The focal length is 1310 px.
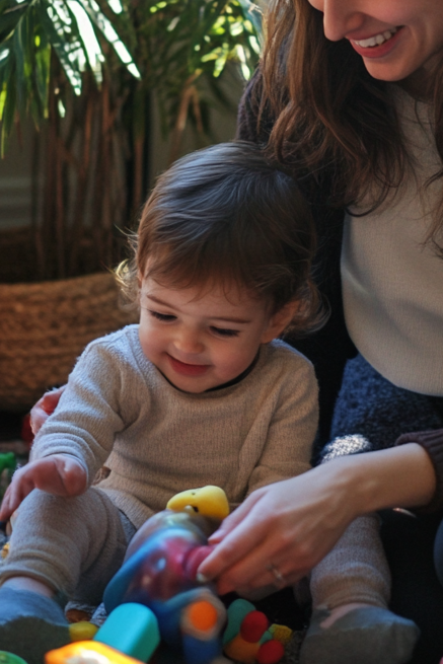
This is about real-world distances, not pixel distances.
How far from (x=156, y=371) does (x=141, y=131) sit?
924mm

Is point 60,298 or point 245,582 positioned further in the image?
point 60,298

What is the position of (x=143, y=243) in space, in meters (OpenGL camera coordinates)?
(-0.08, 0.09, -1.34)

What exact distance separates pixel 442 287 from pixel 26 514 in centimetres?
49

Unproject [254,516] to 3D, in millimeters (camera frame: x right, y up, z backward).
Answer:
(29, -157, -1123)

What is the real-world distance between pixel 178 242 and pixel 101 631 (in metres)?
0.38

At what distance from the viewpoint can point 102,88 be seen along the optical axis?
217 centimetres

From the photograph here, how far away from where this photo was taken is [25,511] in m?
1.28

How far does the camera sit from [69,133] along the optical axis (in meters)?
2.26

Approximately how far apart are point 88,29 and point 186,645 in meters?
0.92

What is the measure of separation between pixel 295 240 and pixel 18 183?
1478 millimetres

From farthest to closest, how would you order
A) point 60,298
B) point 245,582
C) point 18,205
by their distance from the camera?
point 18,205 > point 60,298 > point 245,582

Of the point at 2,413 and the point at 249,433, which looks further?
the point at 2,413

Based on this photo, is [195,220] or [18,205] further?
[18,205]

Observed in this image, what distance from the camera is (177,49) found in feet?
7.13

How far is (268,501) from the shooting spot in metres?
1.13

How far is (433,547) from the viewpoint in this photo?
129cm

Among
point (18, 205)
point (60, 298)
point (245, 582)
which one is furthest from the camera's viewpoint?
point (18, 205)

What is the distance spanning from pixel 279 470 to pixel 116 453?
0.18 meters

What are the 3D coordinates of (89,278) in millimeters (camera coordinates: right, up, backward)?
(-213, 88, -2140)

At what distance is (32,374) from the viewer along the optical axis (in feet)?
6.97

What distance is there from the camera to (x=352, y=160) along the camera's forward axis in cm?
140

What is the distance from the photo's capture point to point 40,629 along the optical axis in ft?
3.88
